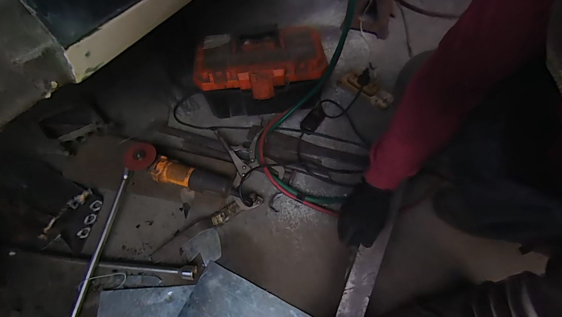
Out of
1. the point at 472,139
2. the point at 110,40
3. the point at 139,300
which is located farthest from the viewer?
the point at 139,300

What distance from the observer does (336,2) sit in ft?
4.132

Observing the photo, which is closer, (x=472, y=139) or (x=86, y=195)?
(x=472, y=139)

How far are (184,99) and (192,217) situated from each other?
445 millimetres

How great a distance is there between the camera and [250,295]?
1.938 ft

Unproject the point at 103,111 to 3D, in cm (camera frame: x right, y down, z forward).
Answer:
(-57.3, -15.3, 80.7)

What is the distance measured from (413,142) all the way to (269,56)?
1.618 ft

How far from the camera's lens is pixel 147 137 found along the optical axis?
820 mm

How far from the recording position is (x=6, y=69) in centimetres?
27.7

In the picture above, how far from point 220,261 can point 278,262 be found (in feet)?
0.486

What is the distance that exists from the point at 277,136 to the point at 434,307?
590 mm

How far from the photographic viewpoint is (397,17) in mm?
1164

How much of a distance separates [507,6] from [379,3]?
0.993 metres

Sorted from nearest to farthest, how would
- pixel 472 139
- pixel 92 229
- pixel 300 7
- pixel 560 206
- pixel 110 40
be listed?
pixel 560 206, pixel 472 139, pixel 110 40, pixel 92 229, pixel 300 7

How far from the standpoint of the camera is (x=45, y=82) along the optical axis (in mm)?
326

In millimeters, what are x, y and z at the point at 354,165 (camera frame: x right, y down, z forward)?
(225, 20, 761)

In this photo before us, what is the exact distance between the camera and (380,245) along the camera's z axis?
52.8 centimetres

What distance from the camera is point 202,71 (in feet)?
2.313

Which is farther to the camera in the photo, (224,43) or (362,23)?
(362,23)

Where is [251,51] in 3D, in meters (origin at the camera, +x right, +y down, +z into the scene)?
(-0.089, -0.318, 0.743)

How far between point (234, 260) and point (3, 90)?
0.521 meters

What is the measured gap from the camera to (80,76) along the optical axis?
1.173 ft

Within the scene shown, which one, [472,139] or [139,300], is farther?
[139,300]
